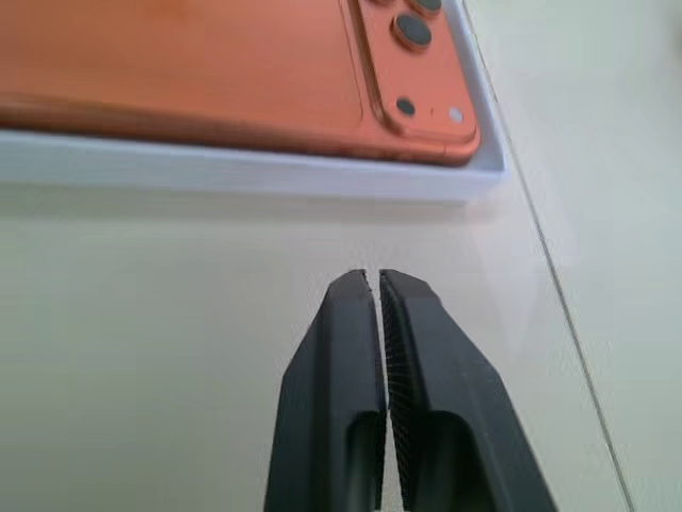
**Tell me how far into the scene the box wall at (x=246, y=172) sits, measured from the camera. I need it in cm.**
12.0 cm.

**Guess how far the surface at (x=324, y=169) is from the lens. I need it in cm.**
12.8 cm.

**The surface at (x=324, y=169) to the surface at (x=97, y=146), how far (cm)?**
6.1 cm.

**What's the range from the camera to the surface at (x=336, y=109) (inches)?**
5.3 in.

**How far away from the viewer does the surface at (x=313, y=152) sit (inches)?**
5.2 in.

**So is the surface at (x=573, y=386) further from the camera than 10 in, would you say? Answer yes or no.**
No.

